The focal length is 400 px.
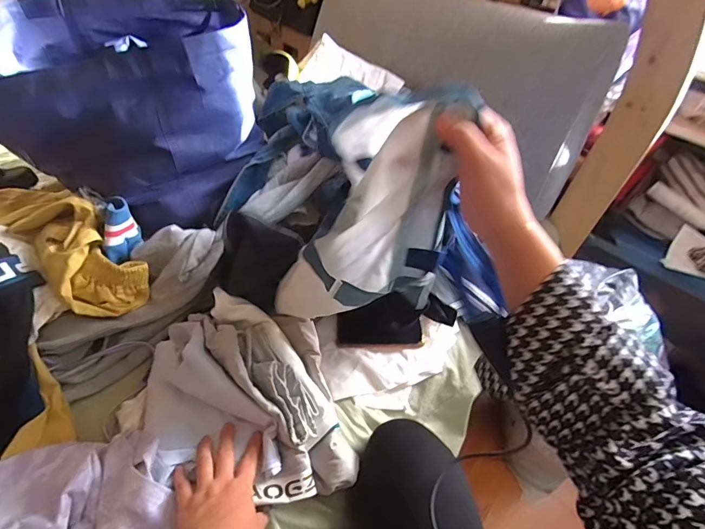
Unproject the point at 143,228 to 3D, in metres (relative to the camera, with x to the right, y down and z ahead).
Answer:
(-0.355, -0.060, 0.675)

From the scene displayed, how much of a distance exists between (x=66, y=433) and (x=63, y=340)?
129 mm

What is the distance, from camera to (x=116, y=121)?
585mm

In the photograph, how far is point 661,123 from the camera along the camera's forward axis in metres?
0.776

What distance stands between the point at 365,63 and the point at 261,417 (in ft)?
2.608

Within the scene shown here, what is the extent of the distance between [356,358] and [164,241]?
0.360 meters

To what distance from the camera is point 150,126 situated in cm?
59.5

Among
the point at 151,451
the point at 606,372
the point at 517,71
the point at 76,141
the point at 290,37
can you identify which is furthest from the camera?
the point at 290,37

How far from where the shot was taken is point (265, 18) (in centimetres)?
132.3

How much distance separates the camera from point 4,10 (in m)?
0.656

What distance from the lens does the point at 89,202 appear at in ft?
2.043

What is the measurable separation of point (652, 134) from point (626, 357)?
0.709 meters

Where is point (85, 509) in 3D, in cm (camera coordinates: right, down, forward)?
(-30.9, 28.4, 46.0)

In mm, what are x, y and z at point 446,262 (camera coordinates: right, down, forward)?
(114, -3, 477)

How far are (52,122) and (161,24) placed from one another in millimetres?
299

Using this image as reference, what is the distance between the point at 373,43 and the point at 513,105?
41.3cm

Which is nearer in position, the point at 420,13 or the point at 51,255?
the point at 51,255

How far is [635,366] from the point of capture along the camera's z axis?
1.002 feet

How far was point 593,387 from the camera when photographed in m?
0.308

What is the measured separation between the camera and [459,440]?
0.709 meters

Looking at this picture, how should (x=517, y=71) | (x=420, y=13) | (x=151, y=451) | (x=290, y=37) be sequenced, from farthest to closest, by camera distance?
(x=290, y=37)
(x=420, y=13)
(x=517, y=71)
(x=151, y=451)

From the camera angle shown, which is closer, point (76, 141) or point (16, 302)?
point (16, 302)

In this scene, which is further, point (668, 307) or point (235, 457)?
point (668, 307)
